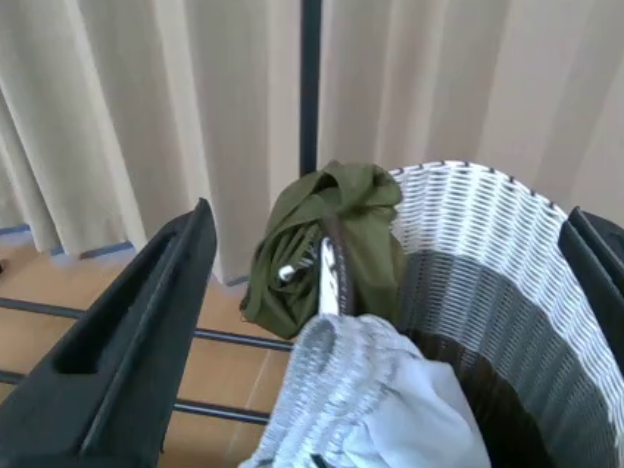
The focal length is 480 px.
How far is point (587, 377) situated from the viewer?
462 mm

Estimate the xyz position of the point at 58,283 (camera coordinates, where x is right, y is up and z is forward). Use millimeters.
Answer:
(-500, -99, 989)

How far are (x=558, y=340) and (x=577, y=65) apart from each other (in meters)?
0.439

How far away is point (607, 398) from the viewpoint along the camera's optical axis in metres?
0.428

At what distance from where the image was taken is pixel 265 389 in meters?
0.809

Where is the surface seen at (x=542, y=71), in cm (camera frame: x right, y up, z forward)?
(35.6, 25.1, 71.2)

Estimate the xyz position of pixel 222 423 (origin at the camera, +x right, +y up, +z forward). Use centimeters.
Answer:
(-14.0, -30.1, 76.6)

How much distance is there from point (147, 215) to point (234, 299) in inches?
9.60

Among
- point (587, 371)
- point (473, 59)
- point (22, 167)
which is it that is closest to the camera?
point (587, 371)

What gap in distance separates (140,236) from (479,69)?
72.5cm

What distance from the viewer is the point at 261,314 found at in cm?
52.9

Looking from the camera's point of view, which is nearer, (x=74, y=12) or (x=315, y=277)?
(x=315, y=277)

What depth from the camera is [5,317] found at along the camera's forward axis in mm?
928

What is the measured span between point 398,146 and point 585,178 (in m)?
0.341

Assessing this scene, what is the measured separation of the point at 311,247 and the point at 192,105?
46.9 cm

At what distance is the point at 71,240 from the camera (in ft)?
3.407

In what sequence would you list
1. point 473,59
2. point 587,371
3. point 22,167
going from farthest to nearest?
point 22,167 → point 473,59 → point 587,371

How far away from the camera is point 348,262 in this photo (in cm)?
40.3

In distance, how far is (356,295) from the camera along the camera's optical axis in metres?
0.446

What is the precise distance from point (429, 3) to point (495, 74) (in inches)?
5.89

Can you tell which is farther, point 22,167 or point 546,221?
point 22,167

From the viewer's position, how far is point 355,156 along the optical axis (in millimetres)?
862

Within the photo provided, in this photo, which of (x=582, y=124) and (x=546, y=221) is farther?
(x=582, y=124)
